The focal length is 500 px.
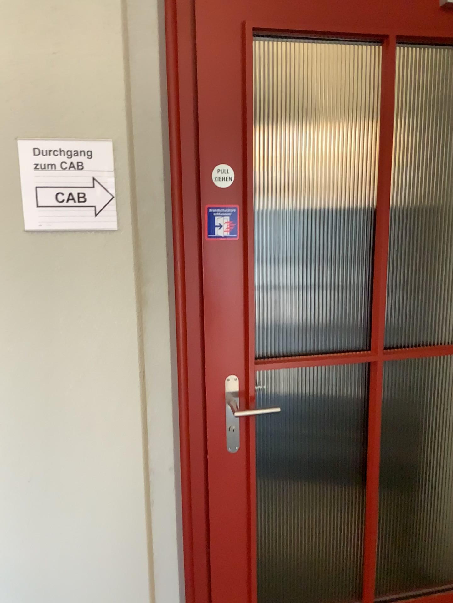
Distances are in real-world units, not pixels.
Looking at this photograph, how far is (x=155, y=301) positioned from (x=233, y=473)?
0.59 metres

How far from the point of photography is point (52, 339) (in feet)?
4.11

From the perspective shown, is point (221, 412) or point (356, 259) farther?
point (356, 259)

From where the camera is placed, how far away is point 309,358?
149 cm

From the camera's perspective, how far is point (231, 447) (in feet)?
4.79

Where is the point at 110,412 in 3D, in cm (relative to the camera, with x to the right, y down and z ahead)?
(-30, 31, 132)

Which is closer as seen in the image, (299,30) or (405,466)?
(299,30)

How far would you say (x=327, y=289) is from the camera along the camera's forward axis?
4.17 m

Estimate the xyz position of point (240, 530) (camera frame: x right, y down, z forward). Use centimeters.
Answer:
(5, 71, 152)

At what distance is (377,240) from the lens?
146 centimetres

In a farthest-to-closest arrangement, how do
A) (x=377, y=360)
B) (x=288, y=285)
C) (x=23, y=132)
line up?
(x=288, y=285) → (x=377, y=360) → (x=23, y=132)

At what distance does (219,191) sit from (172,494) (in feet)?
2.76

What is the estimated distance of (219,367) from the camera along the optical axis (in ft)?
4.64

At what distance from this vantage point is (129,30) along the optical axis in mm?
1139

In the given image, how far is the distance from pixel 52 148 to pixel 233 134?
45 cm

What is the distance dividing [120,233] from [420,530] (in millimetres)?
1789

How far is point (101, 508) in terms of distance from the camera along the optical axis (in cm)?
136

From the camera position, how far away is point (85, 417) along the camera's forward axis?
1.31m

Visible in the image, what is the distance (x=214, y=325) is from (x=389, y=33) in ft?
3.00

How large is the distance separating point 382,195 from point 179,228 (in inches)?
23.1

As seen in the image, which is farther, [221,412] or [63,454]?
[221,412]

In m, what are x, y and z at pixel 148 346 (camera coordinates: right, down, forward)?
(-0.20, 0.13, 1.27)

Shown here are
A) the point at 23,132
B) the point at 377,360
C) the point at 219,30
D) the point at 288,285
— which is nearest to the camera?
the point at 23,132
